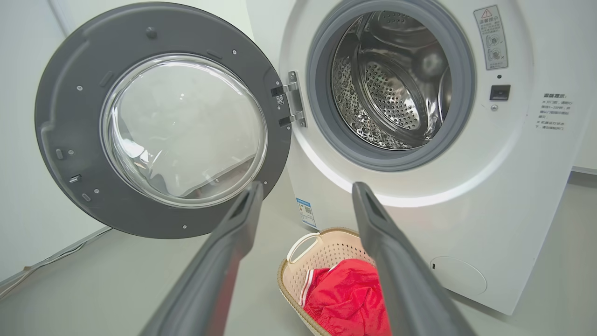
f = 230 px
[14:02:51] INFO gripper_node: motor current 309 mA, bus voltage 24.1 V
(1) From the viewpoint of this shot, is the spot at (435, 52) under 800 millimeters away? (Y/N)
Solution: Y
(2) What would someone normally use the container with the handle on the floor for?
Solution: Holding or carrying laundry
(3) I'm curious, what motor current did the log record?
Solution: 309 mA
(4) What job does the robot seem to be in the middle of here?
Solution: It seems to be doing laundry, with a basket of fabric by an open washing machine.
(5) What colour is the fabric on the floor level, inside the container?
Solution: The fabric is red with a bit of white.
